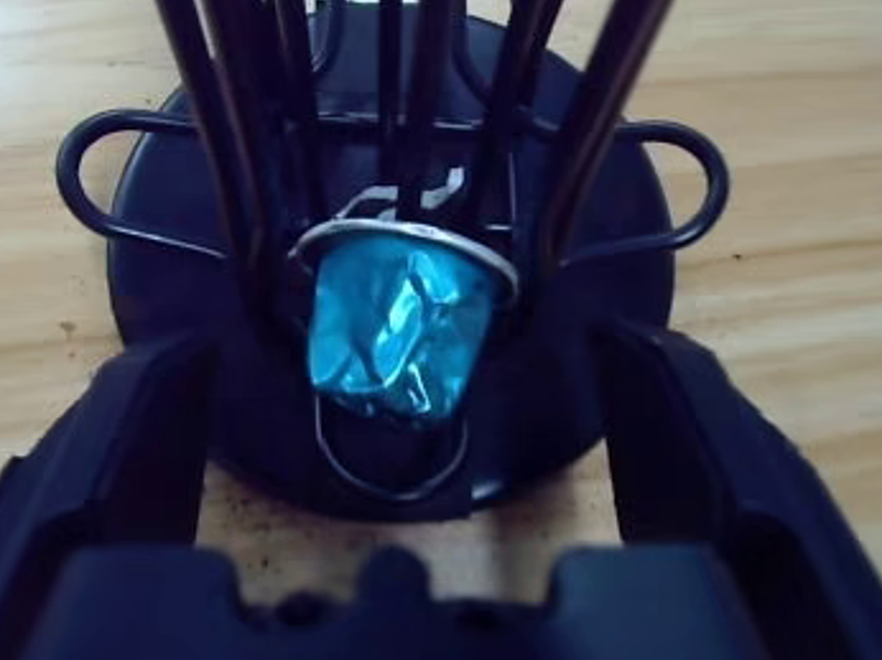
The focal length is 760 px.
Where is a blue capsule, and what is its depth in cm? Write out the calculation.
Location: (396, 335)
Edge pixels: (351, 408), (424, 225)
Size in pixels = sqrt((424 - 351)^2 + (408 - 225)^2) = 197 px
Real size: about 2.9 cm
Distance from the camera = focal length * real size / size in pixels = 760 * 2.9 / 197 = 11.2 cm
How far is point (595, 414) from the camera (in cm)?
13.7
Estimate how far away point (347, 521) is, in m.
0.138
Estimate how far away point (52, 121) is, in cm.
16.1
